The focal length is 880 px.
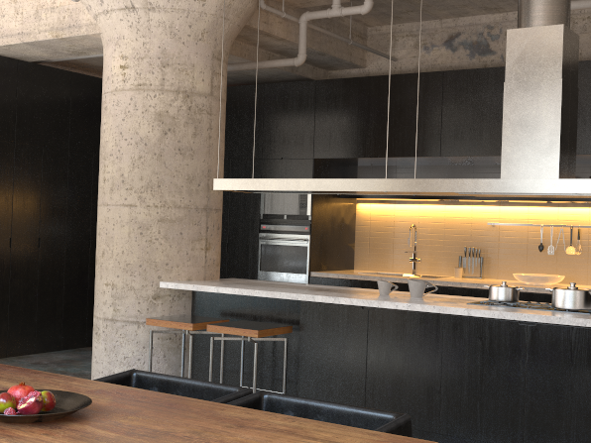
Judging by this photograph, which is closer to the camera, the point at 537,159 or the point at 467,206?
the point at 537,159

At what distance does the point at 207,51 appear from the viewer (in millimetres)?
7311

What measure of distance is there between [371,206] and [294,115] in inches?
57.7

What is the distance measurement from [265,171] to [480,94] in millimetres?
2568

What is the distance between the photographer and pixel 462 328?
222 inches

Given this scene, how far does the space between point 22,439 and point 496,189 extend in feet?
12.8

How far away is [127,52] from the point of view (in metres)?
7.19

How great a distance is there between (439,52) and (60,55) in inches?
162

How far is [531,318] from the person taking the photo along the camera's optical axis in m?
5.42

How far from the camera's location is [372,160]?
9.41 m

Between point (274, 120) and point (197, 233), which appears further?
point (274, 120)

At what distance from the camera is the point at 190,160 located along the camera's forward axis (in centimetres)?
722

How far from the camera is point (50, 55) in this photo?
27.9ft

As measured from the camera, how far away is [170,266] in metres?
7.15

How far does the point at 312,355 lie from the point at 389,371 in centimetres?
60

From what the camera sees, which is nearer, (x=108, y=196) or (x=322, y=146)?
(x=108, y=196)

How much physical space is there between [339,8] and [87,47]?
2.34m

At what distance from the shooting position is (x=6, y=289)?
875 cm

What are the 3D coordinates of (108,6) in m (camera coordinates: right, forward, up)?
(-1.53, 7.15, 1.76)

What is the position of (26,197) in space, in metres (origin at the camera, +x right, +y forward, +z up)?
(-2.76, 8.93, 0.24)

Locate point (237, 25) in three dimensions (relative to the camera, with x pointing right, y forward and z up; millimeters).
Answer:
(-499, 7536, 1686)

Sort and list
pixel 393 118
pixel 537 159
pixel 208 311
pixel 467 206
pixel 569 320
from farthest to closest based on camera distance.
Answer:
pixel 467 206 > pixel 393 118 > pixel 208 311 > pixel 537 159 > pixel 569 320

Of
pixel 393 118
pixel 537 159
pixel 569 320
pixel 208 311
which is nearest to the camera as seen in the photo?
pixel 569 320
